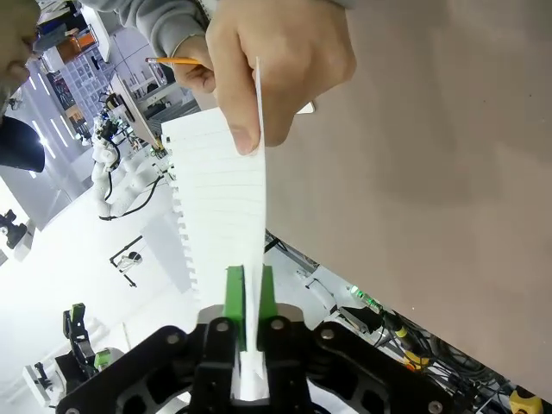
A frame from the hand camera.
- How far from the camera would you say the spot at pixel (450, 197) is?
(1) 5.2 in
(2) 9.9 in
- (2)
- how far away is the spot at pixel (425, 63) from the camera in this shot
(1) 1.7 in
(2) 2.7 in
(3) 7.5 in
(4) 4.5 in
- (3)
- How much more depth does the spot at pixel (47, 385) have than the spot at pixel (402, 109)?
(1) 2.7 in
(2) 4.4 in
(3) 1.6 in
(4) 7.3 in
- (2)
